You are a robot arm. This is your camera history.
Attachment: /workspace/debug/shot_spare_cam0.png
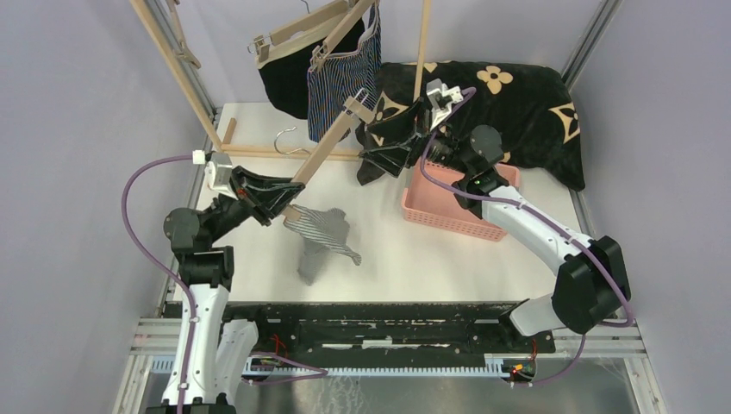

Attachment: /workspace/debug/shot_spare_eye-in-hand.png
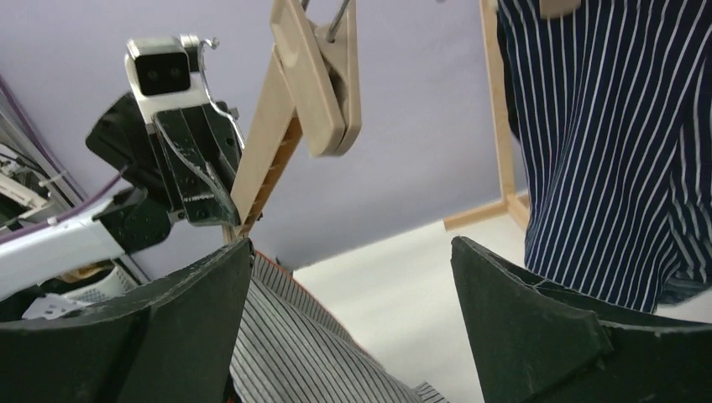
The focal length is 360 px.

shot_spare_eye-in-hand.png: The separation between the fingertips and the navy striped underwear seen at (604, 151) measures 7.3 in.
